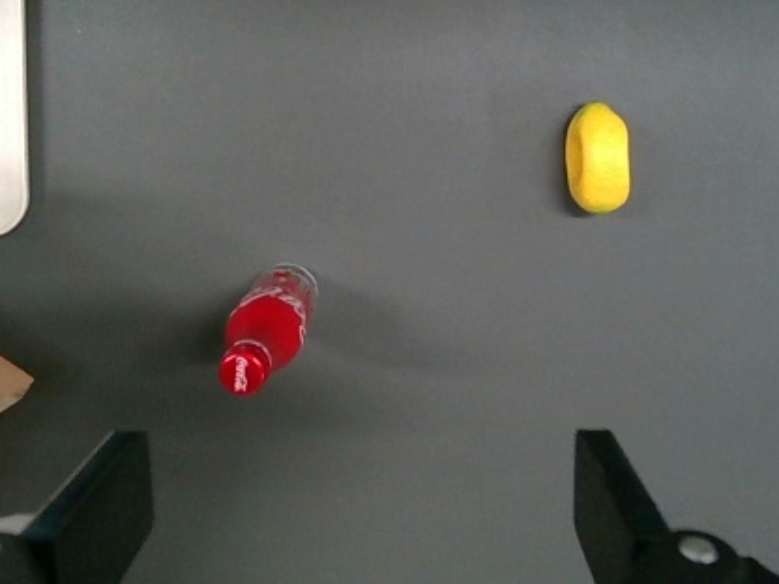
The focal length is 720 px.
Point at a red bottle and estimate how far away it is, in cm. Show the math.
Position in the image: (268, 322)
Edges: (237, 307), (297, 353)
Apparent size = sqrt((297 - 237)**2 + (353 - 307)**2) = 76 px
True size ~ 4.9 cm
Distance from the camera = focal length * true size / apparent size = 720 * 4.9 / 76 = 46.4 cm
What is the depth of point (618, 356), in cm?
61.0
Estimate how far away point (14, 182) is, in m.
0.58
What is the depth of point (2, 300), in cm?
59.7
